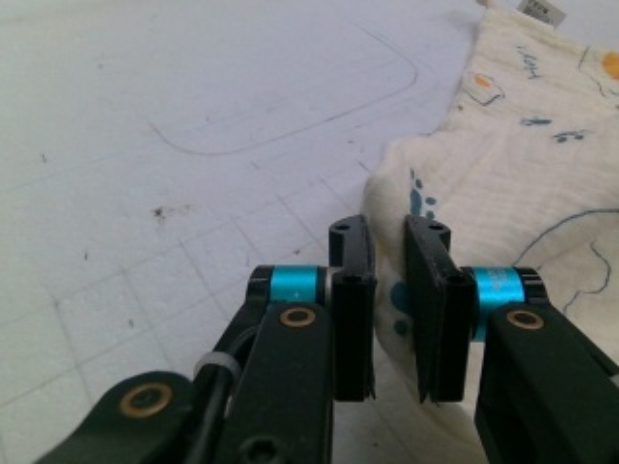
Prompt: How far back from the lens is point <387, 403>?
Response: ~11.4 cm

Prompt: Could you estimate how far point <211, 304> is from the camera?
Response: ~13.4 cm

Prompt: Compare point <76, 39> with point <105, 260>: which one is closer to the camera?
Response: point <105, 260>

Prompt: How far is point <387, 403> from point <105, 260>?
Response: ~10.1 cm

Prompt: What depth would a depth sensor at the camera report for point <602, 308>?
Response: ~12.9 cm

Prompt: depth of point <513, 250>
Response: ~14.4 cm

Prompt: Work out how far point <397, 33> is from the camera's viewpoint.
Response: ~26.3 cm

